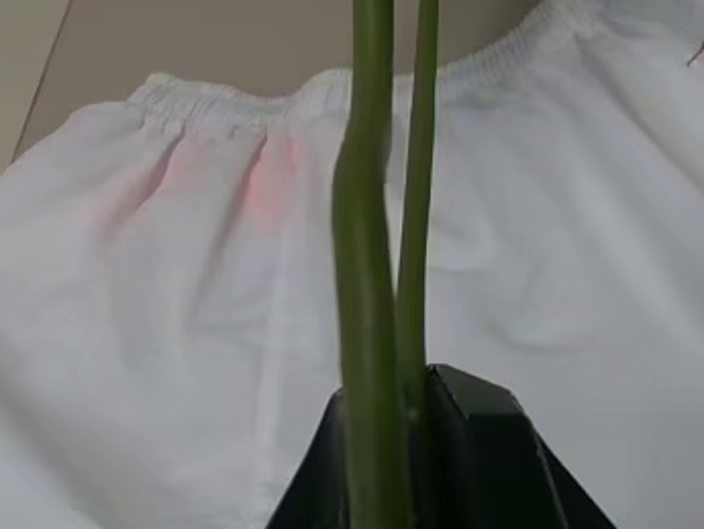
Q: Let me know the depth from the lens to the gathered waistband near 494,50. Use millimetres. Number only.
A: 310
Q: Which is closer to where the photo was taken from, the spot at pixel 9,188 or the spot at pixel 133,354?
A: spot at pixel 133,354
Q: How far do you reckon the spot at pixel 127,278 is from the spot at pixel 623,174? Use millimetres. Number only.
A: 173
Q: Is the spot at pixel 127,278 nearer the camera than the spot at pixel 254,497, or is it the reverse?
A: spot at pixel 254,497
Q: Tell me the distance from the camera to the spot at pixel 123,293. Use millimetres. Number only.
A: 285
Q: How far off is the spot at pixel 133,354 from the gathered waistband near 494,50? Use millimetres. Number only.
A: 174
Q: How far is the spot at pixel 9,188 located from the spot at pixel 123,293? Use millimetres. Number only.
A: 81
